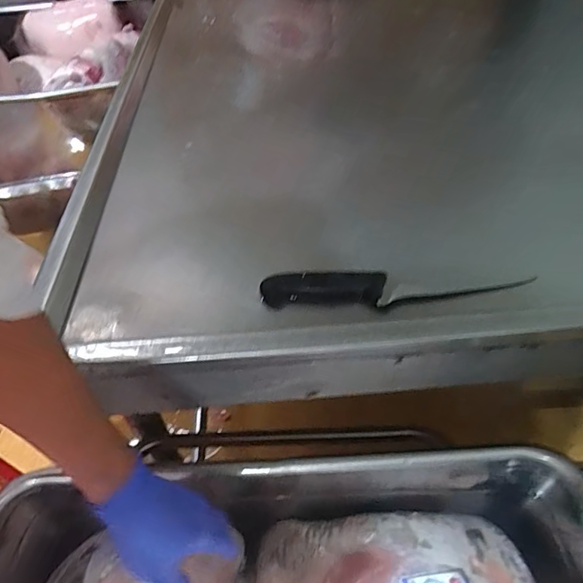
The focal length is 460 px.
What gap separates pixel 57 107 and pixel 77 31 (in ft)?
1.43

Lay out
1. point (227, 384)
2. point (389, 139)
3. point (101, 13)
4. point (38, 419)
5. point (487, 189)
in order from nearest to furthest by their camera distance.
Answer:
point (38, 419) → point (227, 384) → point (487, 189) → point (389, 139) → point (101, 13)

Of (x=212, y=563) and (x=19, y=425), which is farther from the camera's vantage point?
(x=212, y=563)

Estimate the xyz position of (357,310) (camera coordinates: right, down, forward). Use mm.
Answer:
(69, 20, 483)

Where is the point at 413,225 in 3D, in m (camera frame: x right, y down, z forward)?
(0.351, -0.190, 1.340)

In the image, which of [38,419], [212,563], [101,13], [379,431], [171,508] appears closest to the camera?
[38,419]

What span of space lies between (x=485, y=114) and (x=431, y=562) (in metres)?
0.82

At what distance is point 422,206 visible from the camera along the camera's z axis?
1232 mm

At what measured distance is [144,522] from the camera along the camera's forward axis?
390 millimetres

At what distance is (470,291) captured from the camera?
1.619 ft

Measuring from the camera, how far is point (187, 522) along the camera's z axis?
0.41 meters

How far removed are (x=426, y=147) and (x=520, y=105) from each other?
0.992 ft

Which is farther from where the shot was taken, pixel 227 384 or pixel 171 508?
pixel 227 384

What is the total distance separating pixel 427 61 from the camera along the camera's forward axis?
949 mm

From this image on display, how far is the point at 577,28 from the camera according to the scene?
861 millimetres

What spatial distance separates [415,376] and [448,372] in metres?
0.03

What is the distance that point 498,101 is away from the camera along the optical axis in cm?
88.9

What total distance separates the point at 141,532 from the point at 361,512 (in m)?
0.32

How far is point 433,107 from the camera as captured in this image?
39.86 inches

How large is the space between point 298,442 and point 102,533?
277 millimetres

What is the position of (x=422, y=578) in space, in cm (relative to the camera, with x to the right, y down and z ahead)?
(14.4, 31.5, 50.9)

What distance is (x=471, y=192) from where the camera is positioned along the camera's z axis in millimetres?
1078

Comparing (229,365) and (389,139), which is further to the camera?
(389,139)
